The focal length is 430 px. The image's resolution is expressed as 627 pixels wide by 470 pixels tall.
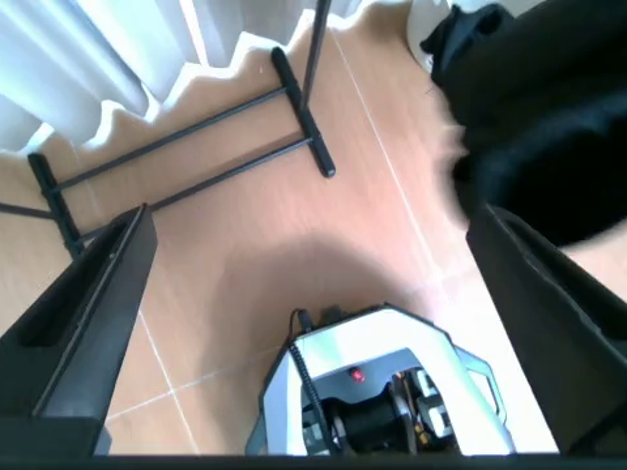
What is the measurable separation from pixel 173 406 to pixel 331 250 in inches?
25.29

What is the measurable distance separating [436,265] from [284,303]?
462 millimetres

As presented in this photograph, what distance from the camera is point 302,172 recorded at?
1274 millimetres

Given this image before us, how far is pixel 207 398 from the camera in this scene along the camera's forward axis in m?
1.225

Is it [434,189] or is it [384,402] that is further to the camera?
[434,189]

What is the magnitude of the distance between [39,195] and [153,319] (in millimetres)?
496

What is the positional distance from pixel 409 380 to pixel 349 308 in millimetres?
261

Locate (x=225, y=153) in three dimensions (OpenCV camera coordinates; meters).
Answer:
(-0.261, -0.242, 1.260)

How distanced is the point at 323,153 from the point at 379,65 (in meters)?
0.325

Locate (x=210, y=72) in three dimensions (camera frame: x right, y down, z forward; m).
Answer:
(-0.305, -0.483, 1.261)

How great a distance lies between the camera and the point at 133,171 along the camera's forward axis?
123.9 cm

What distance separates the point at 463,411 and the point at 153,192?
99.7cm

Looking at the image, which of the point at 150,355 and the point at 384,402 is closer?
the point at 384,402

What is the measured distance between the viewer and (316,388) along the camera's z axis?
3.265ft

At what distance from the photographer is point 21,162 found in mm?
1210

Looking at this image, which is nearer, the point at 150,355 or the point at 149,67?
the point at 149,67

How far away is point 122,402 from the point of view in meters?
1.200

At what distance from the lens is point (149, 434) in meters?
1.204

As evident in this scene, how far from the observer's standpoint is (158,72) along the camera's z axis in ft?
3.539

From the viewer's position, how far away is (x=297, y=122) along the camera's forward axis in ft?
4.188

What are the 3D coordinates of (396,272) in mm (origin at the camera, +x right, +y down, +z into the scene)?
(240, 108, 1287)
